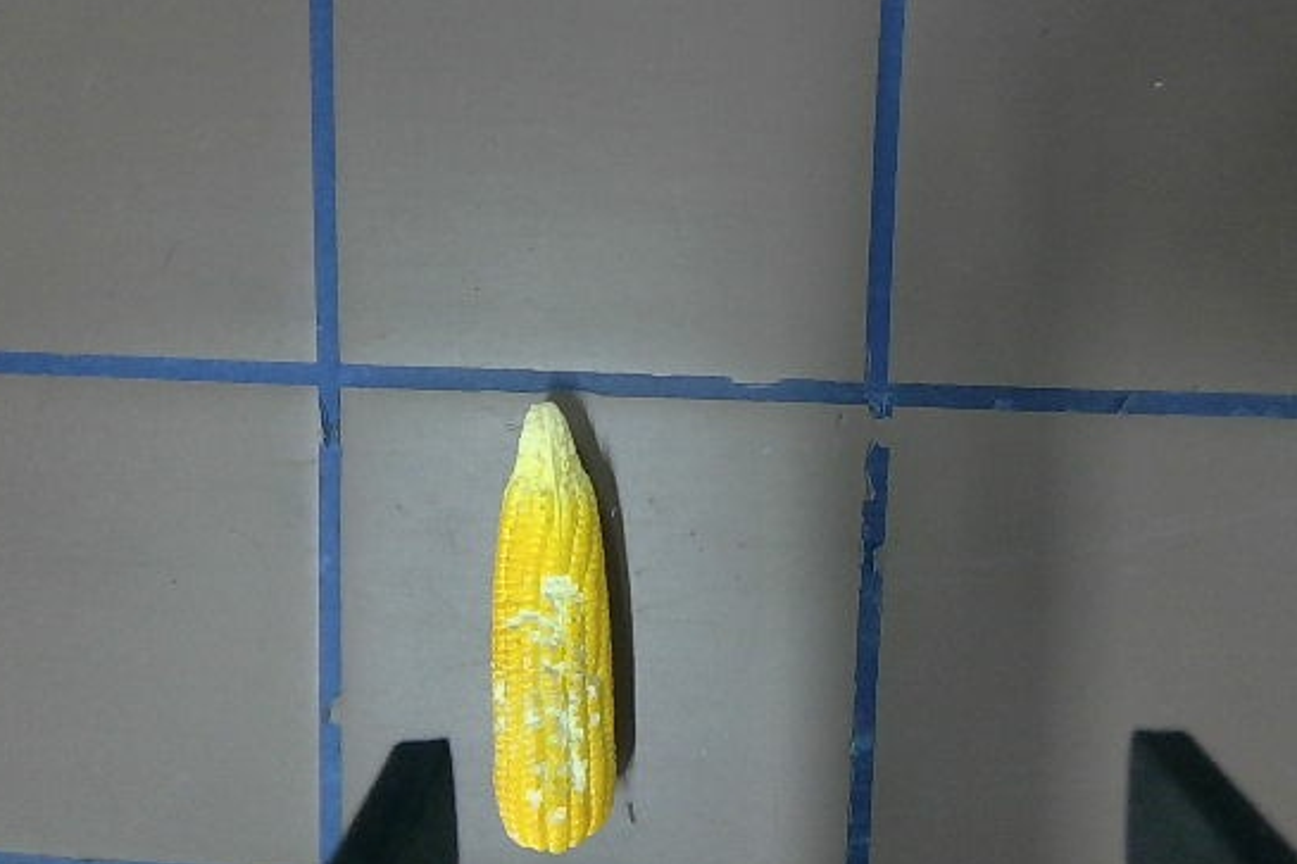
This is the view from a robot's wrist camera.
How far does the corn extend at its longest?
~188 millimetres
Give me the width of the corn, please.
~49 millimetres
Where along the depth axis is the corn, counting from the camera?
~456 millimetres
